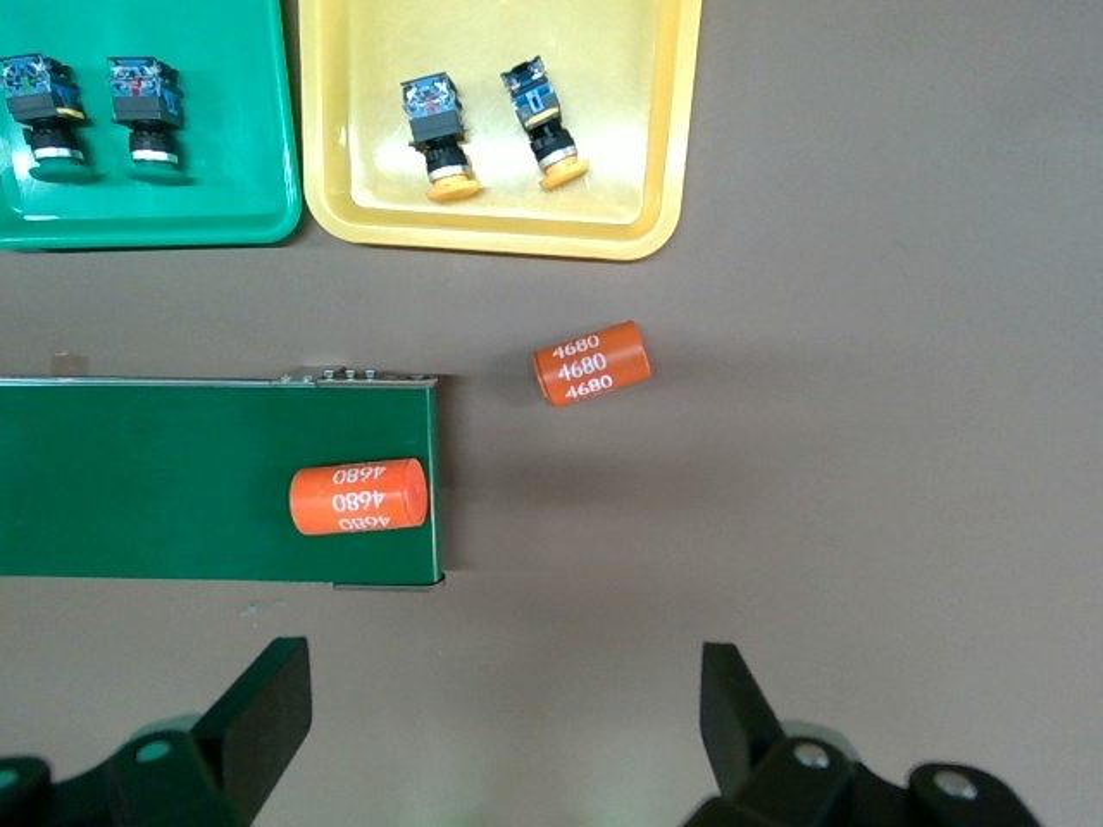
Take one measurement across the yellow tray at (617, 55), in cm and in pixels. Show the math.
Physical size ≈ 26.5 cm
Opposite edges: (304, 130), (686, 130)
Size in pixels = 686 - 304 = 382 px
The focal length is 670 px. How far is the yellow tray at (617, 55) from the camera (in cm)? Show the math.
Depth = focal length * physical size / size in pixels = 670 * 26.5 / 382 = 46.5 cm
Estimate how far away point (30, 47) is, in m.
0.475
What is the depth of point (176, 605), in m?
0.587
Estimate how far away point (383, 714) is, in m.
0.611
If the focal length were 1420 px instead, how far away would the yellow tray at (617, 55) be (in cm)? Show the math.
Depth = focal length * physical size / size in pixels = 1420 * 26.5 / 382 = 98.5 cm
